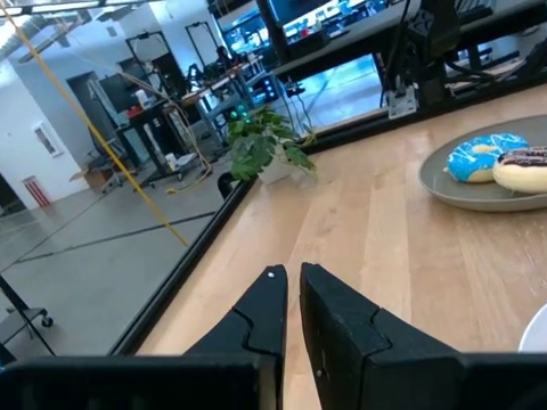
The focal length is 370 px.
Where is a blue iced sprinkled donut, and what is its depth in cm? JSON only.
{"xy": [473, 157], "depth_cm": 41.3}
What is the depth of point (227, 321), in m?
0.07
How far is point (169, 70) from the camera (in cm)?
447.3
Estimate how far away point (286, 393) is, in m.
0.29
